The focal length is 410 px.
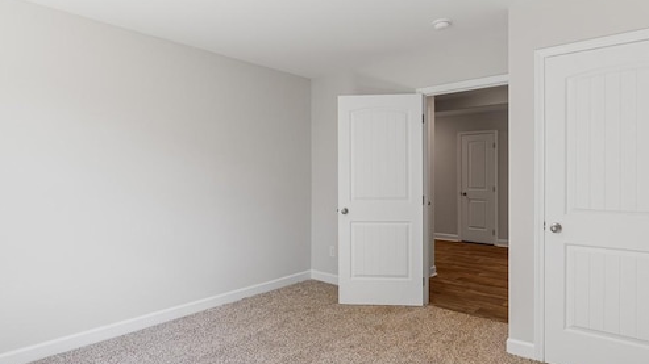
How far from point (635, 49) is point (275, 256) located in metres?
3.47

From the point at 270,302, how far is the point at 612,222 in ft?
9.19

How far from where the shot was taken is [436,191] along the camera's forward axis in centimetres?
787

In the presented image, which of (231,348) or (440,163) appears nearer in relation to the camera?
(231,348)

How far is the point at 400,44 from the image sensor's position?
3.62 metres

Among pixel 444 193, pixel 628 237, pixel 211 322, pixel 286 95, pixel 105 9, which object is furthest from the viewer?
pixel 444 193

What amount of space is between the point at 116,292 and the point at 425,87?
3.14 meters

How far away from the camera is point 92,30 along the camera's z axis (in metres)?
3.02

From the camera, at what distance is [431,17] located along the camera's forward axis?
3014 millimetres

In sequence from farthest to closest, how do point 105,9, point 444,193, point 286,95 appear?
1. point 444,193
2. point 286,95
3. point 105,9

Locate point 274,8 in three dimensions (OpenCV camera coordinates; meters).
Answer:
(-0.34, -1.20, 2.84)

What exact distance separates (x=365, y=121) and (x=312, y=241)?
5.34 feet

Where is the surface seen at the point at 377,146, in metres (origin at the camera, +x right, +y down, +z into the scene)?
(0.50, -0.34, 3.91)

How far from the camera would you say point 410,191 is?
3.86m

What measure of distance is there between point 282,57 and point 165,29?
1.10 meters

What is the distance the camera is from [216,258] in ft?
12.7

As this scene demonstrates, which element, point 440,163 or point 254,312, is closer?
point 254,312

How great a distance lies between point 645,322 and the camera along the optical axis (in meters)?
2.31

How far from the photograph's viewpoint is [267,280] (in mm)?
4328

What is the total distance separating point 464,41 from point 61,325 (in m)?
3.78

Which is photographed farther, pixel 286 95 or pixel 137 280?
pixel 286 95

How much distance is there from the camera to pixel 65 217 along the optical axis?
9.51ft

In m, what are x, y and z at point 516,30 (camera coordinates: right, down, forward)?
(1.30, -1.02, 2.76)
